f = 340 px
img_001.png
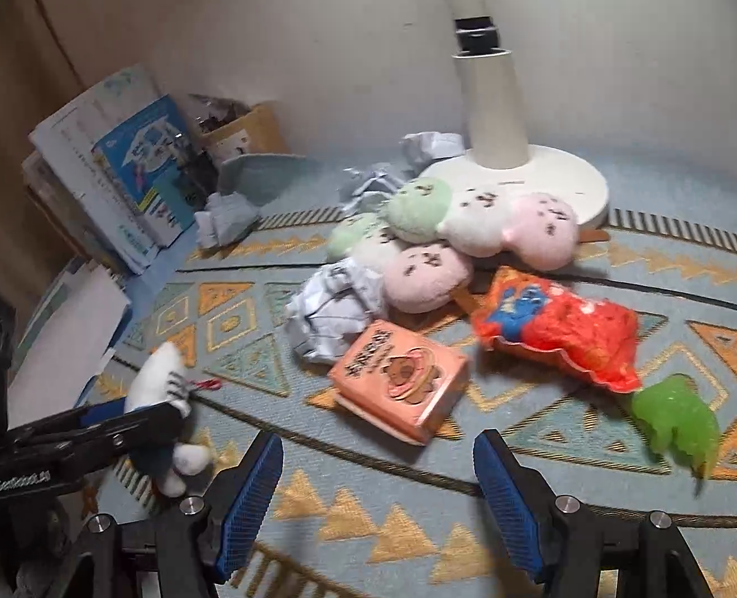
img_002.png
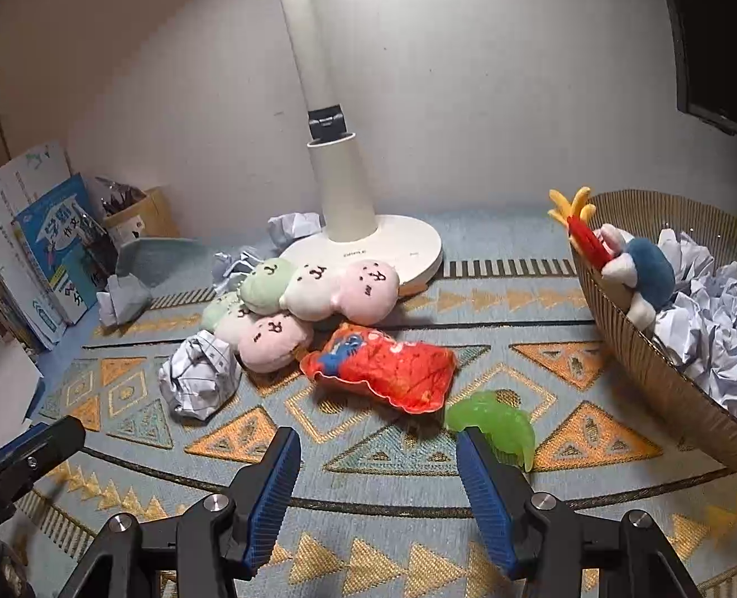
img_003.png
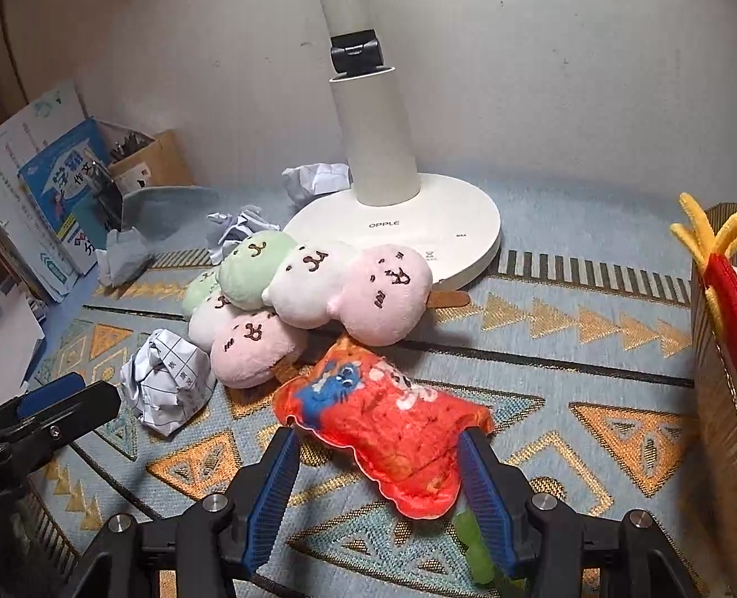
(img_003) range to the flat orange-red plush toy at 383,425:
0.120 m.
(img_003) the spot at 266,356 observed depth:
0.162 m.
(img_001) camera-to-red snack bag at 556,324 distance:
0.136 m.
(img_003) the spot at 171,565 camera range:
0.054 m.
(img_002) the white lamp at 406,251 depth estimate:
0.300 m.
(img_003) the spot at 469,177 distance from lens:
0.289 m.
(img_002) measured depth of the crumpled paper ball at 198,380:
0.202 m.
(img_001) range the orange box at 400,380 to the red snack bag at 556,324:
0.075 m.
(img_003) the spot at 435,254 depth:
0.199 m.
